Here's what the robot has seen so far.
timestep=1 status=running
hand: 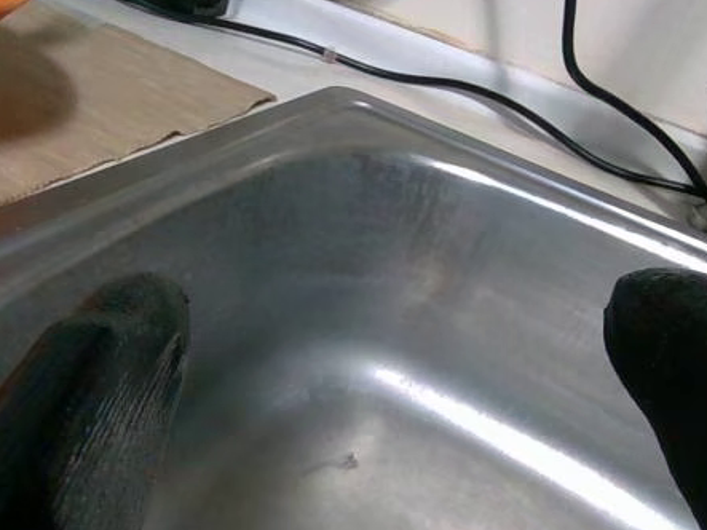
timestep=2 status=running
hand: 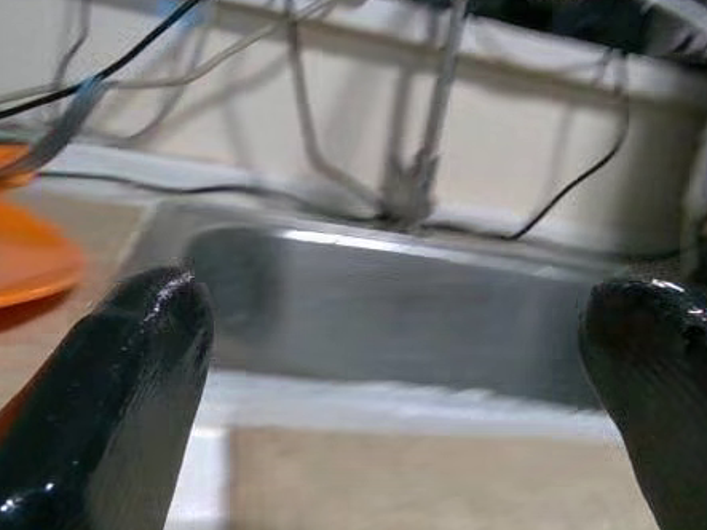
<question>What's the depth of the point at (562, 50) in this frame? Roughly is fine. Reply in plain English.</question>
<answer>72 centimetres, roughly.</answer>
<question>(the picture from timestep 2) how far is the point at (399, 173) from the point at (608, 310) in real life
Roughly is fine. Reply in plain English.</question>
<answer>~58 centimetres</answer>
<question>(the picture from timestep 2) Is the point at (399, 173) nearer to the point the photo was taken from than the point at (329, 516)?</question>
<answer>No</answer>
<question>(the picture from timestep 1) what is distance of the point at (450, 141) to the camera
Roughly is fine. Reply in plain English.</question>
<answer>The camera is 41 centimetres from the point at (450, 141).</answer>
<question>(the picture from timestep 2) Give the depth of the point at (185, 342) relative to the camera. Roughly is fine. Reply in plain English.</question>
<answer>It's roughly 9 centimetres from the lens.</answer>
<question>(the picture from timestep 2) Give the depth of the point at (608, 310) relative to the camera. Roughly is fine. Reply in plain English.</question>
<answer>Maybe 10 centimetres.</answer>
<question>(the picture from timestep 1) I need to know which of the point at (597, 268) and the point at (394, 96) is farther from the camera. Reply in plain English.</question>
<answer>The point at (394, 96) is more distant.</answer>
